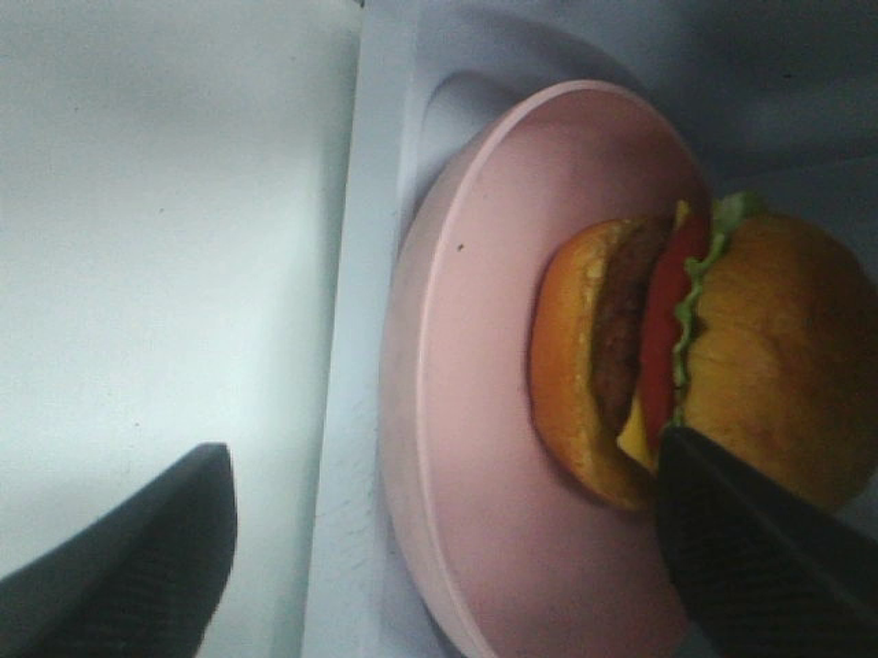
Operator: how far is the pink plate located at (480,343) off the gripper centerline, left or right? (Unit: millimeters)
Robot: right: 16
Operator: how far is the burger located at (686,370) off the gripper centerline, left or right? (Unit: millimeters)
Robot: right: 76
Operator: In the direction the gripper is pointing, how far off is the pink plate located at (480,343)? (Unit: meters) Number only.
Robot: 0.111
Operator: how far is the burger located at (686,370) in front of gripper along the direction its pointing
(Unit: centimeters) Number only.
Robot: 8.2
